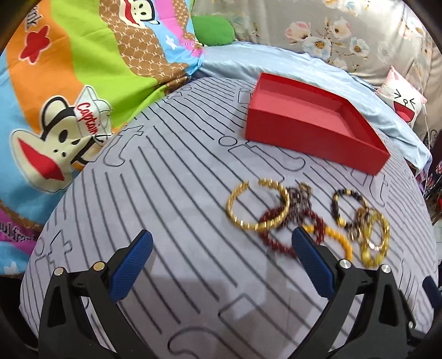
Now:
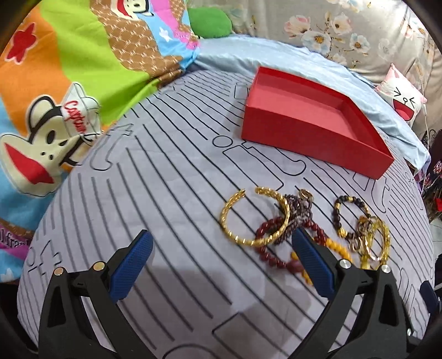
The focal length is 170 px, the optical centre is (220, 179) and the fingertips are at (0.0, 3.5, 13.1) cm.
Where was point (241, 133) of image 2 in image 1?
[245, 133]
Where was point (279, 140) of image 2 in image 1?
[280, 139]
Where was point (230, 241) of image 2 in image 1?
[236, 227]
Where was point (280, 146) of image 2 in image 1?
[281, 145]
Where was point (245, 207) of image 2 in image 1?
[249, 197]
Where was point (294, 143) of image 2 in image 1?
[295, 142]
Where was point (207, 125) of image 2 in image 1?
[213, 127]
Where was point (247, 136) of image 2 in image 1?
[251, 136]
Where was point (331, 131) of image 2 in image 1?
[330, 131]
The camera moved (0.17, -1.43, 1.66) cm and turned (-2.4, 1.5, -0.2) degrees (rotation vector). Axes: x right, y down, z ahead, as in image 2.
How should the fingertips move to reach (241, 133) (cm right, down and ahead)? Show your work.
Match in image 1: (245, 133)
Lens distortion: small
Without the rotation = (245, 133) rotated by (2.4, -1.5, 0.2) degrees = (241, 126)
Parallax in y = 126 - 133 = -7 px, too small to triangulate
Depth ≈ 20.7 cm
Right of the camera ≈ 2.7 cm
Down from the camera ≈ -5.8 cm
Offset = (right, down, depth) - fingertips = (2.7, -5.8, 20.7) - (0.0, 3.5, 13.1) = (2.7, -9.3, 7.6) cm
If I closed now, would that point be between the fingertips? no
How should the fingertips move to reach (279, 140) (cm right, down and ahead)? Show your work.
Match in image 1: (280, 139)
Lens distortion: small
Without the rotation = (280, 139) rotated by (2.4, -1.5, 0.2) degrees = (276, 132)
Parallax in y = 132 - 140 = -8 px, too small to triangulate
Depth ≈ 20.0 cm
Right of the camera ≈ 7.3 cm
Down from the camera ≈ -4.9 cm
Offset = (right, down, depth) - fingertips = (7.3, -4.9, 20.0) - (0.0, 3.5, 13.1) = (7.3, -8.4, 6.9) cm
If I closed now, would that point be between the fingertips? no
